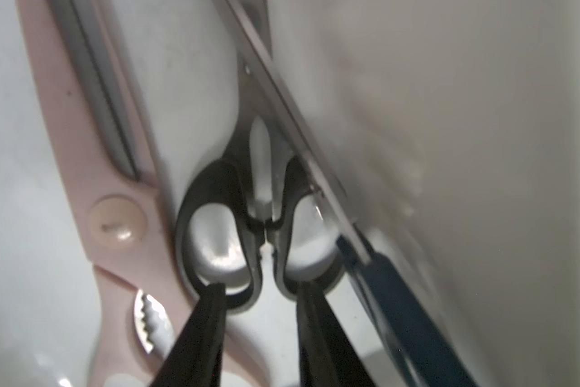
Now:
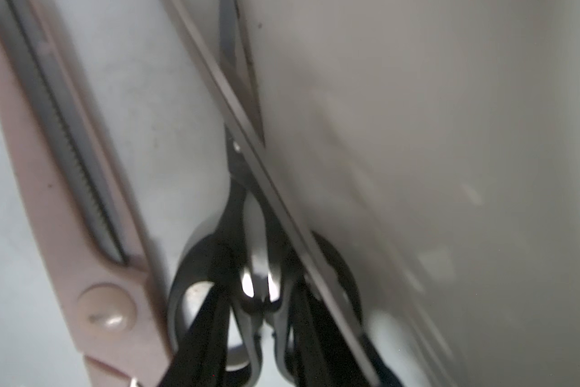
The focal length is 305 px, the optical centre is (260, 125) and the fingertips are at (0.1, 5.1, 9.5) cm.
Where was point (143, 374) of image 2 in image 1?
[149, 287]
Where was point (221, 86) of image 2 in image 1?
[234, 7]
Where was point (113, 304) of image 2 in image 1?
[125, 215]
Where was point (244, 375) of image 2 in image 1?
[245, 295]
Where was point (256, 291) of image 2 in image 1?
[260, 214]
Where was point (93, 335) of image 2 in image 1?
[104, 245]
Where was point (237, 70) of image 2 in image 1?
out of view
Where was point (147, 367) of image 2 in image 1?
[153, 280]
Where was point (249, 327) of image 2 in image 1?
[253, 246]
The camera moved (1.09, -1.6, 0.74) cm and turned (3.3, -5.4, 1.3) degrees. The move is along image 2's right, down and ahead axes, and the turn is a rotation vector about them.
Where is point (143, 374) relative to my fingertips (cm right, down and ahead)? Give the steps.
In image 1: (149, 287)
Lens distortion: small
Without the rotation = (149, 287) rotated by (-3.3, 5.4, -1.3) degrees = (181, 307)
Parallax in y = 307 - 374 = -67 px
Pixels from centre = 307 - 125 = 182 px
Depth = (focal length * move down - pixels from centre * move ahead) / parallax = (305 * (-1.6) - 182 * 0.74) / (-67) = (-488 - 134.68) / (-67) = -622.68 / (-67) = 9.3 cm
Right of the camera ≈ -3.6 cm
Down from the camera ≈ 7.1 cm
From the fingertips = (right, down, depth) - fingertips = (-3.6, 7.1, 9.3) - (0.1, 5.1, 9.5) = (-3.7, 2.0, -0.2) cm
Between the fingers? maybe
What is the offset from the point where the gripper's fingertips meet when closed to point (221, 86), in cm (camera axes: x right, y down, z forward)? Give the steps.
In image 1: (234, 7)
Lens distortion: small, but non-square pixels can throw off triangulation
Depth by eye ≈ 8.0 cm
Right of the camera = (x - centre x) * depth / focal length = (221 - 260) * 8.0 / 305 = -1.0 cm
Down from the camera = (y - centre y) * depth / focal length = (86 - 125) * 8.0 / 305 = -1.0 cm
From the fingertips = (right, down, depth) - fingertips = (-1.0, -1.0, 8.0) - (0.1, 5.1, 9.5) = (-1.1, -6.1, -1.5) cm
Between the fingers? no
